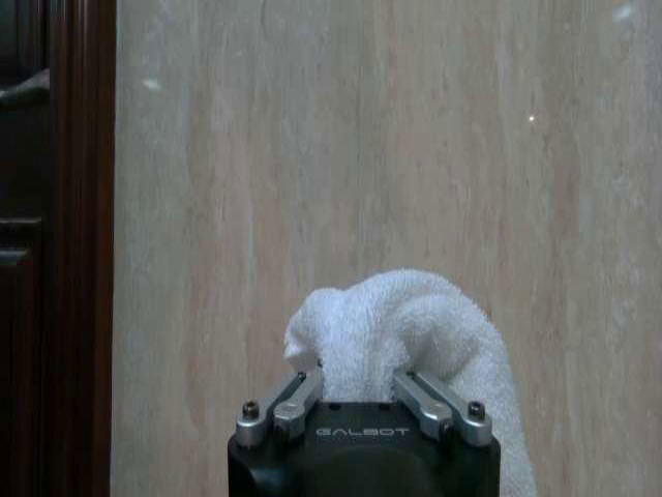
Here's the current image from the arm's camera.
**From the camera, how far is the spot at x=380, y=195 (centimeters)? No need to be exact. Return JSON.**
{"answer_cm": 25}

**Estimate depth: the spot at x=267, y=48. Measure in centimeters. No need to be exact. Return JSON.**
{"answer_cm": 27}

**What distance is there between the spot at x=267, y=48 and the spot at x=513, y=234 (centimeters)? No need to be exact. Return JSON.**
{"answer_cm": 22}

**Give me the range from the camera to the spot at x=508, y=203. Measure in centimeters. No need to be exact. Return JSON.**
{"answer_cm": 24}

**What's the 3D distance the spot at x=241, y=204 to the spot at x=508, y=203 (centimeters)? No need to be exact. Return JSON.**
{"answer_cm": 20}

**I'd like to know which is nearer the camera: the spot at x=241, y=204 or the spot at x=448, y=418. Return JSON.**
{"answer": "spot at x=448, y=418"}

